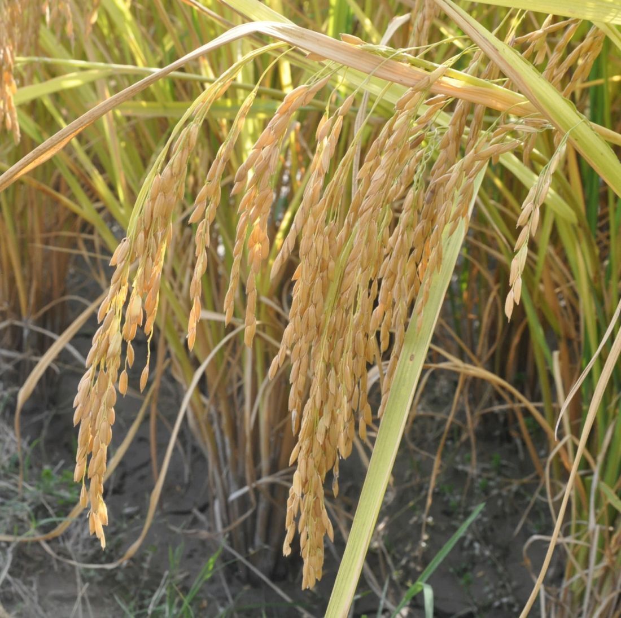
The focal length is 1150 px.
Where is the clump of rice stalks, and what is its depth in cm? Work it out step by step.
Location: (136, 308)
Edges: (92, 531), (226, 73)
Span in pixels = √((226 − 92)² + (531 − 73)²) = 477 px
True span ≈ 15.5 cm
Distance from the camera = focal length × true span ÷ span in pixels = 1150 × 15.5 ÷ 477 = 37.4 cm
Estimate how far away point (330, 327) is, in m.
0.393
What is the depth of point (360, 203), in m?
0.384
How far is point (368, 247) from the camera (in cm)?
38.1
